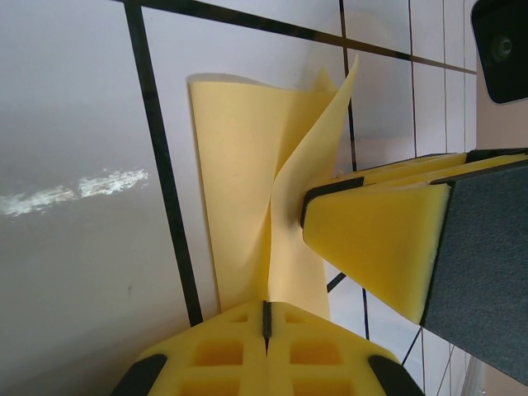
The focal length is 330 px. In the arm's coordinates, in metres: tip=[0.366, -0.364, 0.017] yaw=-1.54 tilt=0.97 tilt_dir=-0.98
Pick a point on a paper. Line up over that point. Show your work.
Paper: at (240, 166)
Where the gripper would land: (247, 312)
Gap right in the image ~ -0.005 m
Gap up in the image ~ 0.044 m
Image right, in the arm's axes = (cos(yaw), sin(yaw)) = (cos(-1.54), sin(-1.54)) = (0.031, -1.000)
Image up, in the arm's axes = (-sin(yaw), cos(yaw)) = (1.000, 0.031)
Move = gap right * image right + gap up * image up = -0.005 * (0.031, -1.000) + 0.044 * (1.000, 0.031) = (0.044, 0.006) m
New position = tip + move = (0.366, -0.364) + (0.044, 0.006) = (0.410, -0.358) m
Distance to move = sqrt(0.044**2 + 0.006**2) = 0.044 m
Lined up to begin with (within 0.02 m)? 0.044 >= 0.02, so no
